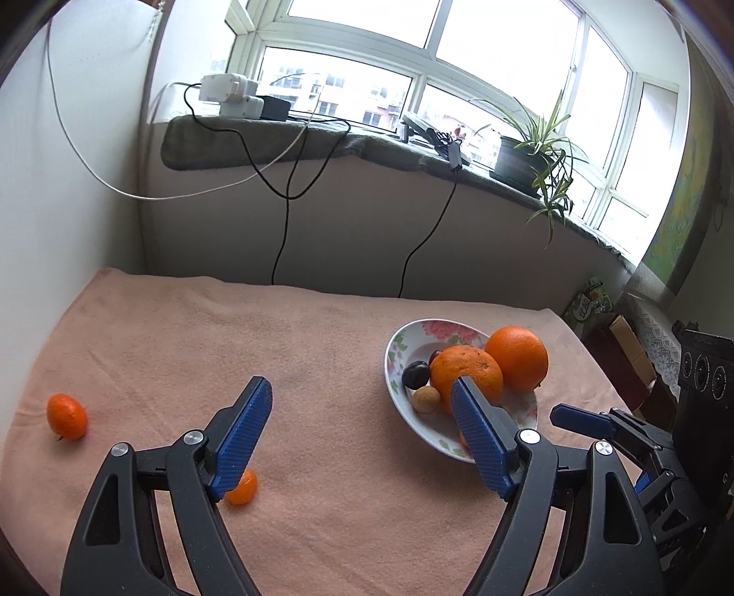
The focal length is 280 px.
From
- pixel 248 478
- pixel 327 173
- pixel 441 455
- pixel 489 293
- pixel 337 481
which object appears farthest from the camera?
pixel 489 293

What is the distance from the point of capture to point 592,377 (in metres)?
0.361

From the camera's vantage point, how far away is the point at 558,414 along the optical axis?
166 millimetres

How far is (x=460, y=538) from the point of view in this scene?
151 millimetres

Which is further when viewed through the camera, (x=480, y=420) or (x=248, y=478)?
(x=248, y=478)

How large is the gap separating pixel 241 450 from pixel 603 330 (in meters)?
1.036

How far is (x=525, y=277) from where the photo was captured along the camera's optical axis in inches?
24.89

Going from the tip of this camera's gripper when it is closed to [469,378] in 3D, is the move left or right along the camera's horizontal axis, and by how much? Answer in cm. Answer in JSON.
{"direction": "right", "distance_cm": 4.6}

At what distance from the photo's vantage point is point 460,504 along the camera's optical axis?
175 millimetres

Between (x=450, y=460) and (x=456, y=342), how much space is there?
14.4cm

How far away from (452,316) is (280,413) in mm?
278

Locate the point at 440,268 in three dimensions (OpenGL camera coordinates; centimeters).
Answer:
(15.9, 7.3, -54.9)

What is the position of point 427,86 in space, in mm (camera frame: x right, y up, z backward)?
(288, 953, -935)

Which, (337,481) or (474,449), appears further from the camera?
(337,481)

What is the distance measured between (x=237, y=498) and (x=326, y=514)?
0.062 metres

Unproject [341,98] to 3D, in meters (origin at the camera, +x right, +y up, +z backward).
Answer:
(-0.084, 0.876, -0.962)

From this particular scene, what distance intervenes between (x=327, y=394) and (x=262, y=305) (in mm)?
132

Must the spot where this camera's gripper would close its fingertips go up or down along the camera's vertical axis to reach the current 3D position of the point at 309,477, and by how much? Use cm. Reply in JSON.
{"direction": "down", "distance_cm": 9.2}

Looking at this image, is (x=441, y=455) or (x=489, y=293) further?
(x=489, y=293)

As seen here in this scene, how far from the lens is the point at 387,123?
3.478 ft

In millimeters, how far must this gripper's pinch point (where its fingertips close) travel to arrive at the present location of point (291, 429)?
113

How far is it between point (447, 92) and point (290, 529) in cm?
143.4

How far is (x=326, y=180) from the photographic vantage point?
40.0 cm

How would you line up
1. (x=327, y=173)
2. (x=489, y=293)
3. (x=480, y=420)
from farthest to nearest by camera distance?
(x=489, y=293) → (x=327, y=173) → (x=480, y=420)

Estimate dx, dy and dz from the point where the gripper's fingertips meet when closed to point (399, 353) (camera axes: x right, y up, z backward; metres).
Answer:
(0.038, -0.013, -0.142)

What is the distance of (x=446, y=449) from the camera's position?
18.9 cm

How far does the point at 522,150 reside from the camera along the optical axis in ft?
1.577
